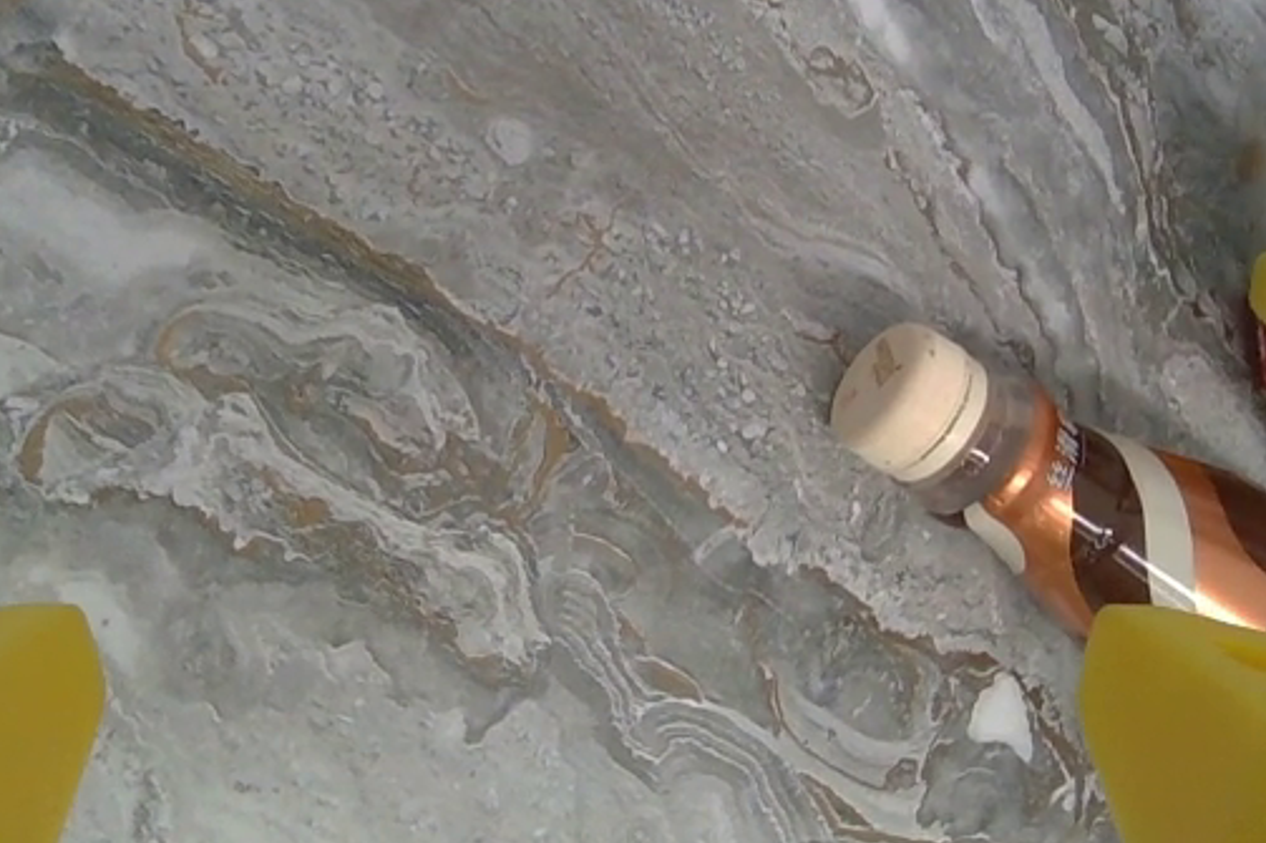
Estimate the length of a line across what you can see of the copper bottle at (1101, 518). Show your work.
Real size ≈ 4.2 cm
Edges: (1056, 613), (1138, 443)
Size in the image = √((1138 − 1056)² + (613 − 443)²) = 189 px
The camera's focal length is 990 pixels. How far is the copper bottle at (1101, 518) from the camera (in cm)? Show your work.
Distance from the camera = focal length × real size ÷ size in the image = 990 × 4.2 ÷ 189 = 22.0 cm
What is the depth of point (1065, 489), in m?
0.204
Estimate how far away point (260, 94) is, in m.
0.185
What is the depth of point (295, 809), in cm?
16.5
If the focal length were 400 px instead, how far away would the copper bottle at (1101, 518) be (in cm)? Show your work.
Distance from the camera = focal length × real size ÷ size in the image = 400 × 4.2 ÷ 189 = 8.9 cm
